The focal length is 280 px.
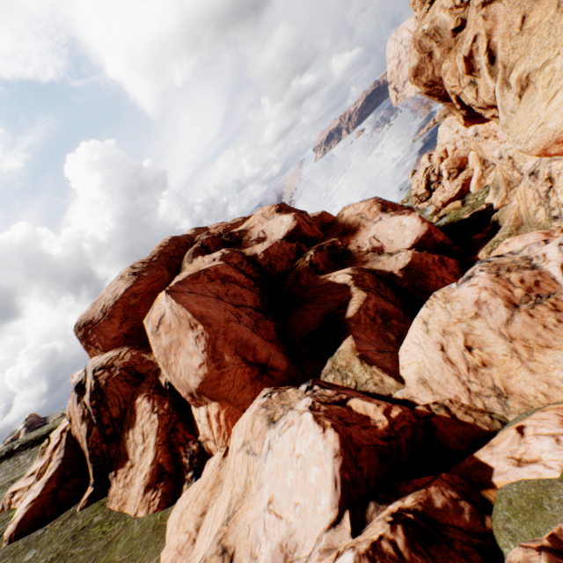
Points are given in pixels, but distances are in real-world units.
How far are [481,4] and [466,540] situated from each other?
29.7 m

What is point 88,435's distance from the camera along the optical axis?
2730 cm

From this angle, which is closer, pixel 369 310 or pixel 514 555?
pixel 514 555

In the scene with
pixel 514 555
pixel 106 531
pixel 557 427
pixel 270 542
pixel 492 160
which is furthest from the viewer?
pixel 492 160

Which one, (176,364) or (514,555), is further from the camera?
(176,364)

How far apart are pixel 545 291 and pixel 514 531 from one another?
9317 millimetres

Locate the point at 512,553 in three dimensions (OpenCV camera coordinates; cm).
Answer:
(237, 279, 289)

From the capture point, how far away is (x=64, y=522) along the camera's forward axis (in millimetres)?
25297

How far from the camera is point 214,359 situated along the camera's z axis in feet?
66.7

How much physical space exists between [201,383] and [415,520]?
16.9 m

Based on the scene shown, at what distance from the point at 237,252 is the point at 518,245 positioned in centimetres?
2735

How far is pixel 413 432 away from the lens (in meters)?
10.4

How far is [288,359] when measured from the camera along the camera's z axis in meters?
22.7

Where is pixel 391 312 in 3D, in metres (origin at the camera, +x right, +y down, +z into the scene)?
(9.07, 2.59, 23.31)

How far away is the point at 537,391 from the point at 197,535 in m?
17.9

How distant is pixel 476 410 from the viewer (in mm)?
11422

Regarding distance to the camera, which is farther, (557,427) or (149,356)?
(149,356)

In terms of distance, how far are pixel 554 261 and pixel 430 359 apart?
662 cm

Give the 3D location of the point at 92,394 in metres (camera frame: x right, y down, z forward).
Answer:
(-18.66, 11.18, 27.84)

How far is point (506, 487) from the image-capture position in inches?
296

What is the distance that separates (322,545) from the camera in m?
7.58

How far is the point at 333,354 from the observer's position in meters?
18.3

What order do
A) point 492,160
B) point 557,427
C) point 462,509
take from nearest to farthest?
1. point 462,509
2. point 557,427
3. point 492,160
